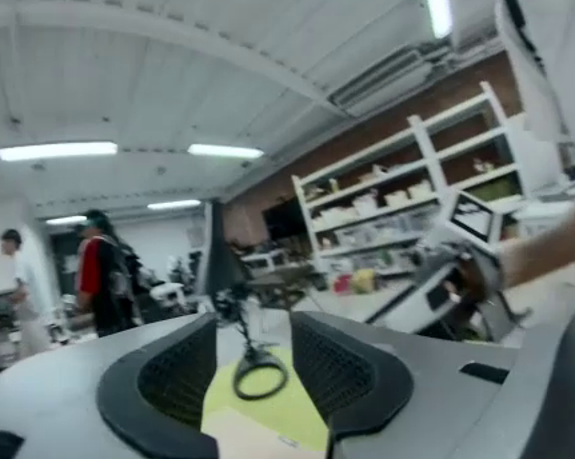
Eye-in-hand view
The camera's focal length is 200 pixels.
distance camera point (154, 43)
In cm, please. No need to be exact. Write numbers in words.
one hundred eight centimetres
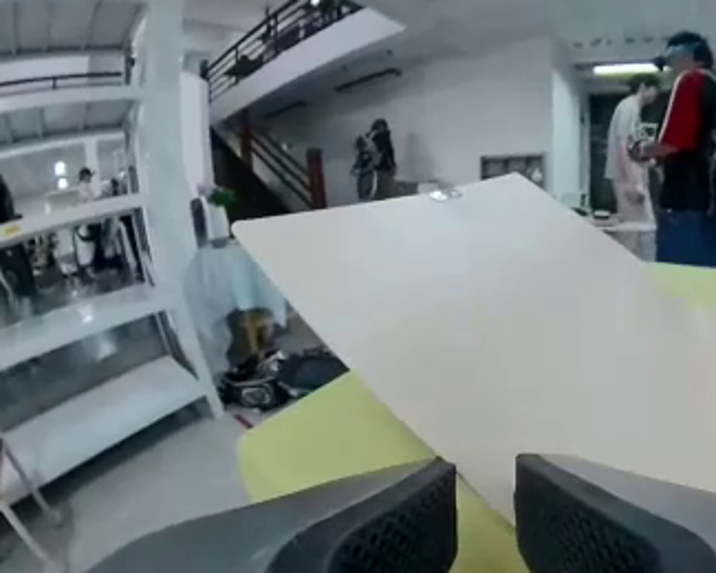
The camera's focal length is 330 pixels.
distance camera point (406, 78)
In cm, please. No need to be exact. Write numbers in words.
four hundred sixty-five centimetres
